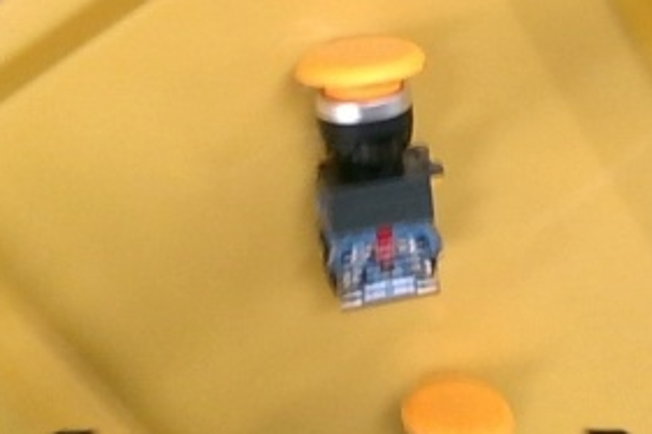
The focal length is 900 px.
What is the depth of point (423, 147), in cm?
28.9
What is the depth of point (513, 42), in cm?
30.4
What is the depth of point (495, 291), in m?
0.327
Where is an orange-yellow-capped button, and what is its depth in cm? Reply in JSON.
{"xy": [455, 414], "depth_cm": 31.6}
